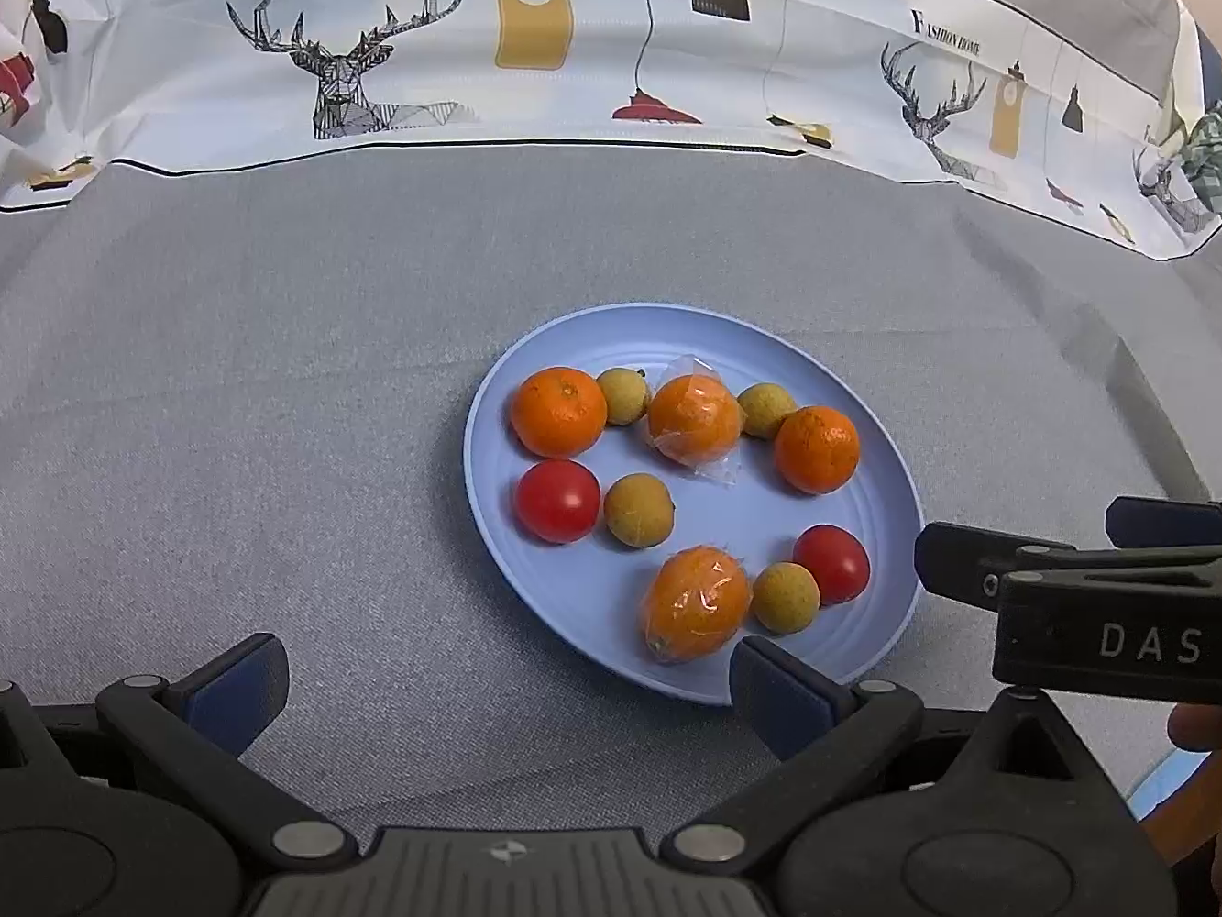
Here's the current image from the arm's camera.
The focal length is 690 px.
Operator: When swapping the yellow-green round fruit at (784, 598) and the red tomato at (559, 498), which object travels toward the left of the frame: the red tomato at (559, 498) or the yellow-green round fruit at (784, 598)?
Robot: the yellow-green round fruit
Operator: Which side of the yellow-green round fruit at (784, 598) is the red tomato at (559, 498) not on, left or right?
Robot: right
